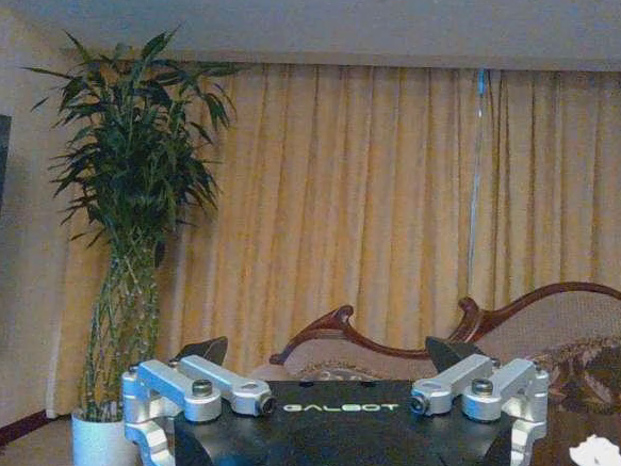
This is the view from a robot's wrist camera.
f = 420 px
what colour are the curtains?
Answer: the curtains are a yellowish beige.
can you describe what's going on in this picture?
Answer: it's an indoor room seen from a robot's camera, with a black and silver gripper at the bottom. behind it there's a tall leafy plant on the left, long closed curtains across the back, and ornate wood-trimmed seating on the right.
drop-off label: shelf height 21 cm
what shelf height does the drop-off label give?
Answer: the label gives a shelf height of 21 cm.
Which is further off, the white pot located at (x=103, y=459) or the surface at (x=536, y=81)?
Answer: That's the surface at (x=536, y=81).
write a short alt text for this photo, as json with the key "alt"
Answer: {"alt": "a robot gripper in front of a tall potted plant, long curtains and carved wooden seating"}
